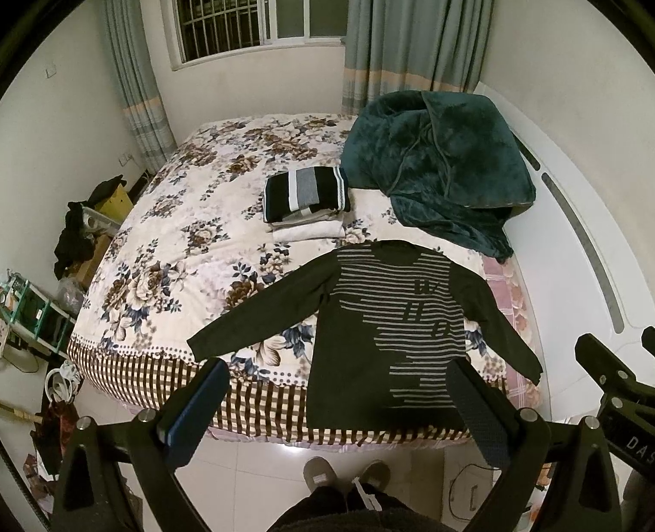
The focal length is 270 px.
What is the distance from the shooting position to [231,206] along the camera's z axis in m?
1.046

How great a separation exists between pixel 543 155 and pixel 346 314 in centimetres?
103.9

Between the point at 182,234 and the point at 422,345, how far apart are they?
0.970 metres

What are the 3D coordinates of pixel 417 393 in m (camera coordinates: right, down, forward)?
(0.239, 0.335, 0.615)

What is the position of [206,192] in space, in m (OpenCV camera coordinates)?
(-0.559, -0.345, 1.111)

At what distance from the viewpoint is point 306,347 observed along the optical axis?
2.323 ft

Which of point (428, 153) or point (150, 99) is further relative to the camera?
point (150, 99)

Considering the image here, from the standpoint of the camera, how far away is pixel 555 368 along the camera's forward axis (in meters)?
0.586

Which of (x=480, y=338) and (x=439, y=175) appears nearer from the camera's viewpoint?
(x=480, y=338)

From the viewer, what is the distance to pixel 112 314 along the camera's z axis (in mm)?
746

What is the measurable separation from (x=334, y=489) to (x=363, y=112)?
1701 mm

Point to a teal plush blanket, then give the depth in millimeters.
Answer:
(441, 169), 1015 millimeters

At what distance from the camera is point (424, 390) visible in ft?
2.028

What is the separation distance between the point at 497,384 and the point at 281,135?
1.561 meters

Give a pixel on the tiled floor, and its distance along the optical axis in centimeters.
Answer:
(257, 466), 83.4 centimeters

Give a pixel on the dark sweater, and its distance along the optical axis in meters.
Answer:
(390, 332), 0.720 meters

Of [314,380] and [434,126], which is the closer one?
[314,380]

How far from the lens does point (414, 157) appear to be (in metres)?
1.043

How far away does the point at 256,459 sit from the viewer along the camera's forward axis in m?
0.851

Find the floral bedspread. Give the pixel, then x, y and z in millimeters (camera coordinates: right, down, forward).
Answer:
(183, 229), at (-593, -157, 975)

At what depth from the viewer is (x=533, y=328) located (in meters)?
0.728
